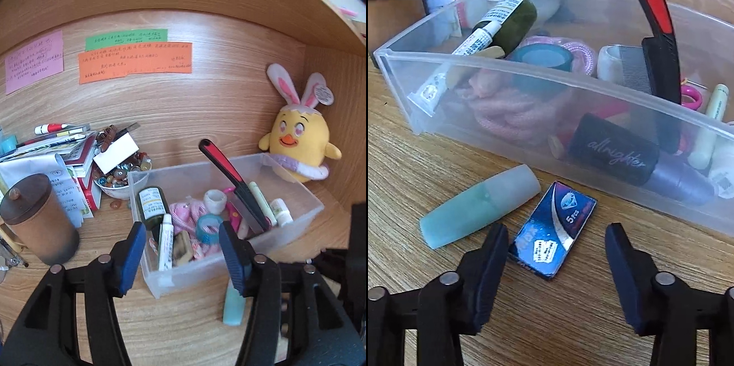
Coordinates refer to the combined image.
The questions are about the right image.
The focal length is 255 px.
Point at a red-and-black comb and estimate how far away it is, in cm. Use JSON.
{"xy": [655, 18], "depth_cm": 15.2}
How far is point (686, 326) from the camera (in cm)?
5.3
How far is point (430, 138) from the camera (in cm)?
17.8
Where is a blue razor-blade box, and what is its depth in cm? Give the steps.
Position in the image: (553, 230)
Opposite edges: (530, 215), (575, 242)
Span in the image = sqrt((575 - 530)^2 + (242 - 215)^2) = 52 px
Physical span ≈ 2.7 cm
Distance from the camera = focal length * physical span / span in the image = 255 * 2.7 / 52 = 13.2 cm
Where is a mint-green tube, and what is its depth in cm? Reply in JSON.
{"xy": [482, 205], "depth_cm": 13.3}
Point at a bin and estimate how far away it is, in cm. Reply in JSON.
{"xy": [601, 92], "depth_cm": 8.9}
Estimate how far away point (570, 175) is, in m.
0.146
